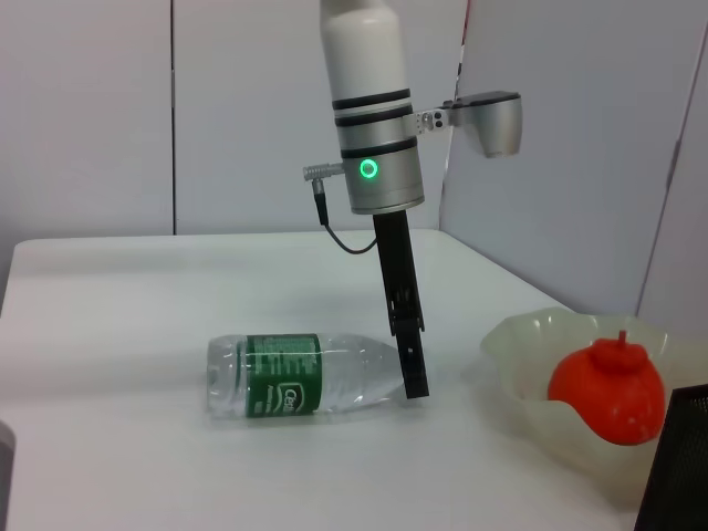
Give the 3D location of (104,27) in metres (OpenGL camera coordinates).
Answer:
(-0.310, 0.290, -0.816)

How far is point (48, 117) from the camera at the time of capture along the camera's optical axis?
32.65 inches

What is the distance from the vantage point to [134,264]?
795 mm

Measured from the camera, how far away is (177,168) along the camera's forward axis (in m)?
0.903

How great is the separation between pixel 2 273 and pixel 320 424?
557 millimetres

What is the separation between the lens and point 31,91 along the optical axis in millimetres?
813

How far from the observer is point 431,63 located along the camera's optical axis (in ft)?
3.184

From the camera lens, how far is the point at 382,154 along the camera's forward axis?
0.434 meters

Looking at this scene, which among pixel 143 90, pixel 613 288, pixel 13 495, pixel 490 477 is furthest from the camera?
pixel 143 90

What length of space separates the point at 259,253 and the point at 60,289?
250 millimetres

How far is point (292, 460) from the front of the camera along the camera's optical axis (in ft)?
1.540

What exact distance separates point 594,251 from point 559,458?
32.7 cm

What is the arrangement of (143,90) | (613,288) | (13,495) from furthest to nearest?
(143,90) → (613,288) → (13,495)

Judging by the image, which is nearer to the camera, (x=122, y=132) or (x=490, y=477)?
(x=490, y=477)

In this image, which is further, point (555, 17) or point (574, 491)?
point (555, 17)

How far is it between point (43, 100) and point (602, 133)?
2.156ft

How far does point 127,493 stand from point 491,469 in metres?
0.246

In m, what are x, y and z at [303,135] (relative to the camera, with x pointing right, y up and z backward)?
(-0.081, 0.185, -0.942)

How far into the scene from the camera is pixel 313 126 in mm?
942

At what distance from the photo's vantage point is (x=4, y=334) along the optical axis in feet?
1.987

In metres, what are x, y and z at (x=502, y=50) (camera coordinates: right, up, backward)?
(0.188, 0.289, -0.898)

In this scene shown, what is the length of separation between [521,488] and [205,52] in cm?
66.1
